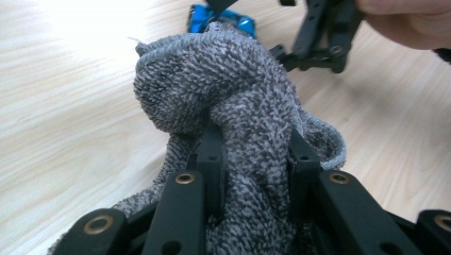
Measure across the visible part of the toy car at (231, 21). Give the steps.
True span ≈ 6.5 cm
Opposite edges: (189, 18), (255, 23)
Span in the image = √((255 − 189)² + (23 − 18)²) = 66 px
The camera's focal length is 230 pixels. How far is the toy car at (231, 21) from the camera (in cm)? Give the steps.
Distance = focal length × true span / span in the image = 230 × 6.5 / 66 = 22.7 cm
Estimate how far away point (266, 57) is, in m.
0.090
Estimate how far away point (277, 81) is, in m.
0.089
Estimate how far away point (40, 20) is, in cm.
19.9
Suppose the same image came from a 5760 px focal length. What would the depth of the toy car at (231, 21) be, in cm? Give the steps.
Distance = focal length × true span / span in the image = 5760 × 6.5 / 66 = 567.3 cm
